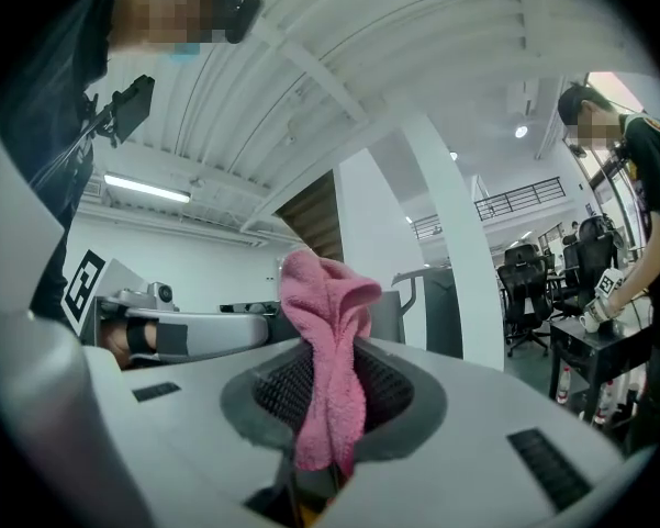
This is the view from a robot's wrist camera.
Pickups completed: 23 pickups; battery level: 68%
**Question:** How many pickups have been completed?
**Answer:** 23 pickups have been completed.

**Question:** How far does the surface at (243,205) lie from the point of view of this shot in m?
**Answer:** ~2.73 meters

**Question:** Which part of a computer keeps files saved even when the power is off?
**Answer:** The storage drive

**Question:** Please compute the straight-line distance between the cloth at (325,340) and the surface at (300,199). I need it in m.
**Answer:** ~2.66 meters

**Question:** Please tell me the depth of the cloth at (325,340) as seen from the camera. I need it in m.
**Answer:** ~0.09 meters

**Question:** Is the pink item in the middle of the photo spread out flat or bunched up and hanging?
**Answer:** It is bunched up and hanging down.

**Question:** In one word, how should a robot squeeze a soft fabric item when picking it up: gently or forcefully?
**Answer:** Gently

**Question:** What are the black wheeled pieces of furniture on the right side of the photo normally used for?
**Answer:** Sitting at a desk

